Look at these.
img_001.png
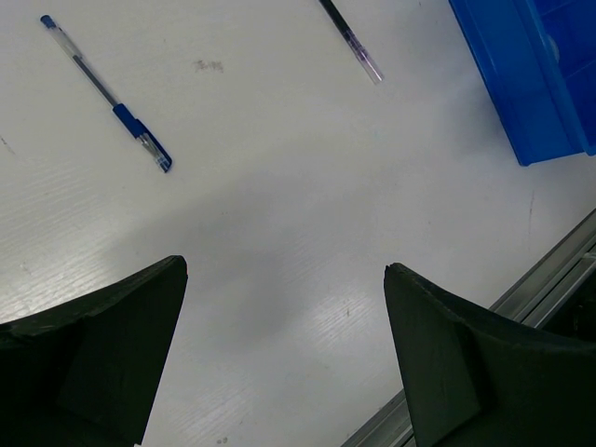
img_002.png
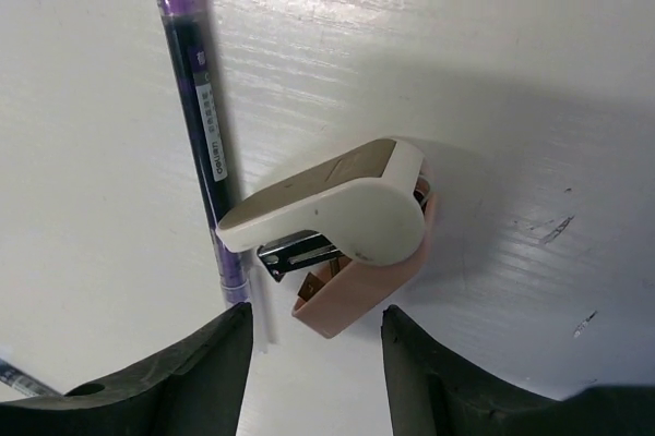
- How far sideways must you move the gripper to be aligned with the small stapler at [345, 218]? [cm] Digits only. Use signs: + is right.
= 0.9
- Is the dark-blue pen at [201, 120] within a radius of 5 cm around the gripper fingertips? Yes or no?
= no
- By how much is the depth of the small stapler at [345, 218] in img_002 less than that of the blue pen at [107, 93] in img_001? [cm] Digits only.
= 19.0
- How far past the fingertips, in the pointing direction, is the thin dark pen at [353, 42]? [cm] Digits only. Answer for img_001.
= 32.6
